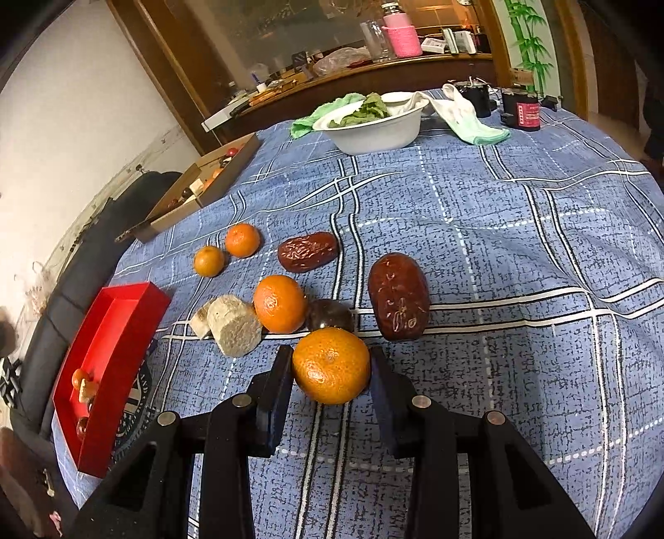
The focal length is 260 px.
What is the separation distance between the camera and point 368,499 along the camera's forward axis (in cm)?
8.4

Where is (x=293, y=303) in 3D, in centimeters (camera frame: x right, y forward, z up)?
(-1.9, 14.0, -1.0)

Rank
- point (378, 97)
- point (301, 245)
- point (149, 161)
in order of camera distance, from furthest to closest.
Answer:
point (149, 161) → point (378, 97) → point (301, 245)

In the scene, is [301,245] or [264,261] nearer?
[301,245]

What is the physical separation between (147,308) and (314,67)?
3.221 feet

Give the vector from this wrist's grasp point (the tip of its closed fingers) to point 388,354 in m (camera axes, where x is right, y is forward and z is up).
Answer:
(0.031, 0.000, 0.000)

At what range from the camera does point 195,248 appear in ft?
0.896

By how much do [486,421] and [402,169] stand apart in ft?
0.767

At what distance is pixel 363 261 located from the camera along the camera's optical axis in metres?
0.179

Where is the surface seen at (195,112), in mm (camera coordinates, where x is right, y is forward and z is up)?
(-759, 1061, 995)

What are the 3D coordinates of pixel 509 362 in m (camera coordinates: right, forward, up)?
(0.089, 0.097, -0.038)

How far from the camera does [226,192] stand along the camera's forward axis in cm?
39.5

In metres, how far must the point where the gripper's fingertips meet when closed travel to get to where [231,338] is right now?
0.064

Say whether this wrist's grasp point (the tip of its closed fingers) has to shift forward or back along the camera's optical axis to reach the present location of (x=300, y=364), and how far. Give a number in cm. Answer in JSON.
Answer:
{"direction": "back", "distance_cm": 2.5}

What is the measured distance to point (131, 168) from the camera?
3.417ft

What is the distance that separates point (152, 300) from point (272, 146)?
41.0 centimetres

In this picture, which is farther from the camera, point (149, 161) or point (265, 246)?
point (149, 161)

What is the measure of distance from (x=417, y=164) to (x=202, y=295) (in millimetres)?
250

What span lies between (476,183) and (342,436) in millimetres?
186

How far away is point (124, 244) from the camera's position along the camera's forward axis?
0.936 metres

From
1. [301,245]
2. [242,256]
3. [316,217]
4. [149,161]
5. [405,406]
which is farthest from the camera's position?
[149,161]

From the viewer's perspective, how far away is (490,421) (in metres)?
0.061

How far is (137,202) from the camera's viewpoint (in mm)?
980

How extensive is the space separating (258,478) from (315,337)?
0.294ft

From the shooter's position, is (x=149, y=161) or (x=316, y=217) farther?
(x=149, y=161)

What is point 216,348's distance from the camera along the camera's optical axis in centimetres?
17.7

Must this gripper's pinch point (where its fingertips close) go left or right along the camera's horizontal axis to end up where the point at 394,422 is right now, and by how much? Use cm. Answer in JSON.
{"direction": "right", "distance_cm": 1.9}
